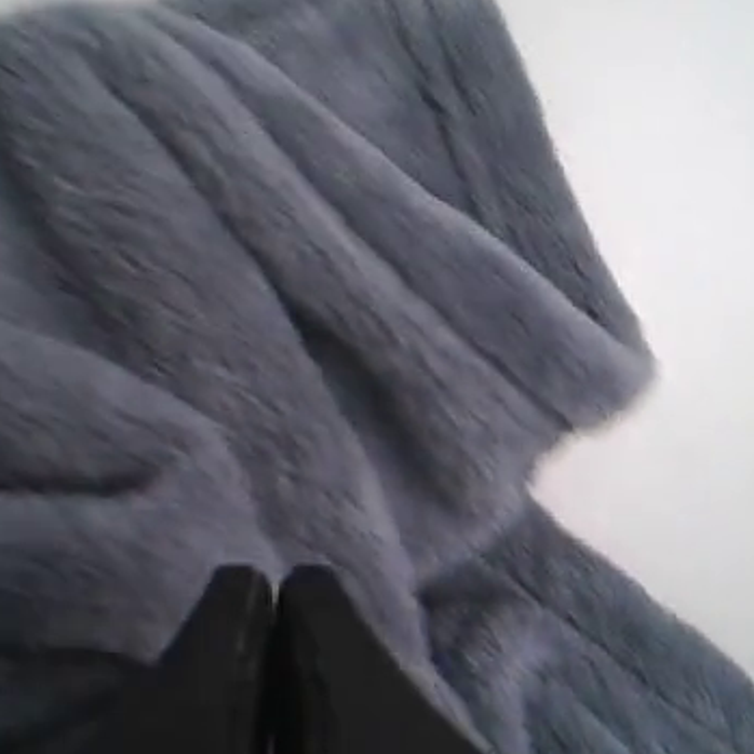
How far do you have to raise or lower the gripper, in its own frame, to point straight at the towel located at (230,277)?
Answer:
Up 2.9 centimeters.
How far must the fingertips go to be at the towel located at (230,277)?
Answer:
8.9 centimeters.
